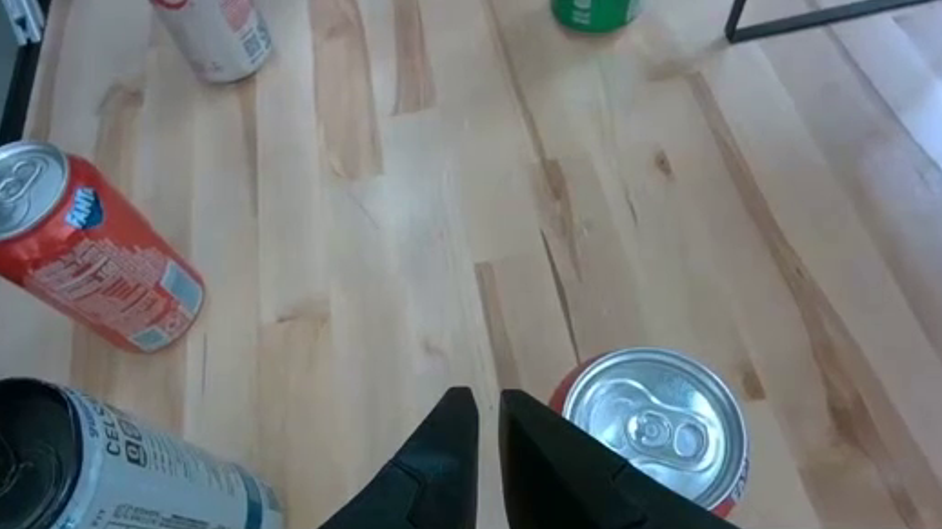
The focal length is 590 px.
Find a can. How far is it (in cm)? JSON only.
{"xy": [59, 233], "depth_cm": 25.4}
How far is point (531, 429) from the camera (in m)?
0.086
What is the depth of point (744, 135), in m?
0.365
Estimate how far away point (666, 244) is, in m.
0.340
